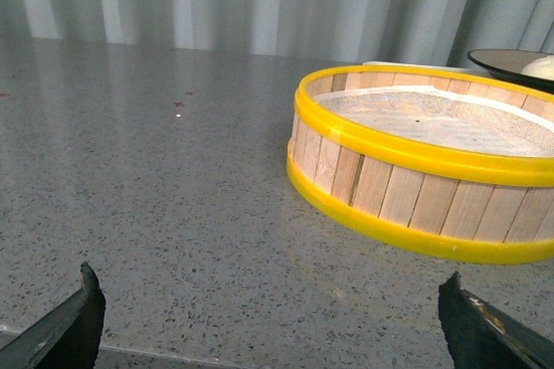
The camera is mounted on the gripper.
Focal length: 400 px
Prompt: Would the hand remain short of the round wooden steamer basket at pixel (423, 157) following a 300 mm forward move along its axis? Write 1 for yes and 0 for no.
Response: 0

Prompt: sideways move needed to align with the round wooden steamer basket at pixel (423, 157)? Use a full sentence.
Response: The left-right offset of the round wooden steamer basket at pixel (423, 157) with respect to the end effector is 94 mm to the right.

